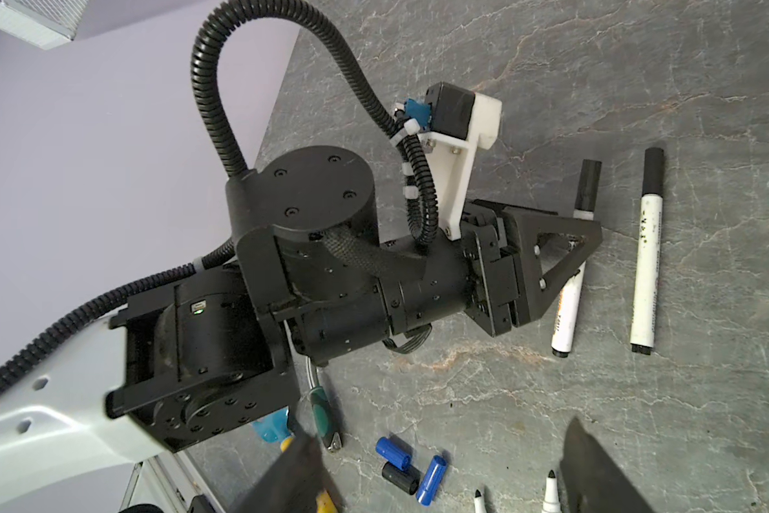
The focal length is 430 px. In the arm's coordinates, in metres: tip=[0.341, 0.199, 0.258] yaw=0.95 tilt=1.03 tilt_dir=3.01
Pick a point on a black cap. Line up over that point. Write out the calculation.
Black cap: at (652, 163)
Going straight down, the gripper lands at: (678, 419)
Offset right in the image ≈ 0.016 m (as if seen from straight overhead; perspective puts the point's pixel left of the landing spot)
Offset up in the image ≈ 0.158 m
Image right, in the arm's axes = (cos(yaw), sin(yaw)) = (cos(0.95), sin(0.95)) = (0.582, 0.813)
Image up, in the arm's axes = (-sin(yaw), cos(yaw)) = (-0.813, 0.582)
Move = offset right * image right + offset up * image up = 0.016 * (0.582, 0.813) + 0.158 * (-0.813, 0.582) = (-0.119, 0.105) m
New position = tip + move = (0.341, 0.199) + (-0.119, 0.105) = (0.222, 0.304) m
Distance to move = sqrt((-0.119)^2 + 0.105^2) = 0.159 m
Already lined up (within 0.02 m)? 0.159 >= 0.02, so no
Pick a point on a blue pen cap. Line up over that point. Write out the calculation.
Blue pen cap: at (428, 489)
Going straight down, the gripper lands at: (678, 419)
Offset right in the image ≈ -0.197 m
Offset up in the image ≈ -0.053 m
Image right, in the arm's axes = (cos(yaw), sin(yaw)) = (cos(0.95), sin(0.95)) = (0.582, 0.813)
Image up, in the arm's axes = (-sin(yaw), cos(yaw)) = (-0.813, 0.582)
Move = offset right * image right + offset up * image up = -0.197 * (0.582, 0.813) + (-0.053) * (-0.813, 0.582) = (-0.072, -0.191) m
New position = tip + move = (0.341, 0.199) + (-0.072, -0.191) = (0.269, 0.008) m
Distance to move = sqrt((-0.072)^2 + (-0.191)^2) = 0.204 m
Already lined up (within 0.02 m)? 0.204 >= 0.02, so no
